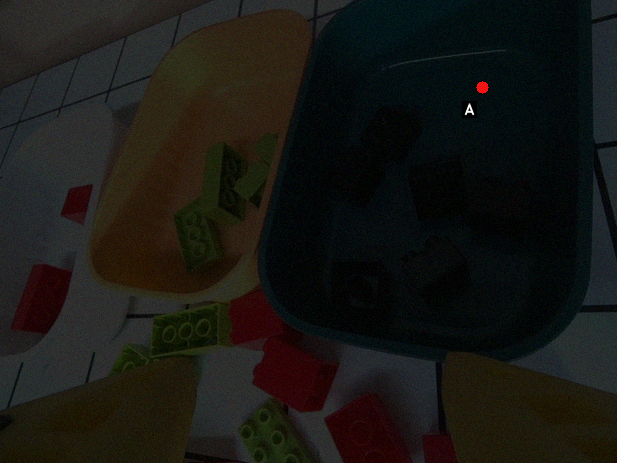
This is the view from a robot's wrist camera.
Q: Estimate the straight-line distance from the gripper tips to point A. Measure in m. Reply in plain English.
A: 0.264 m in a straight line.
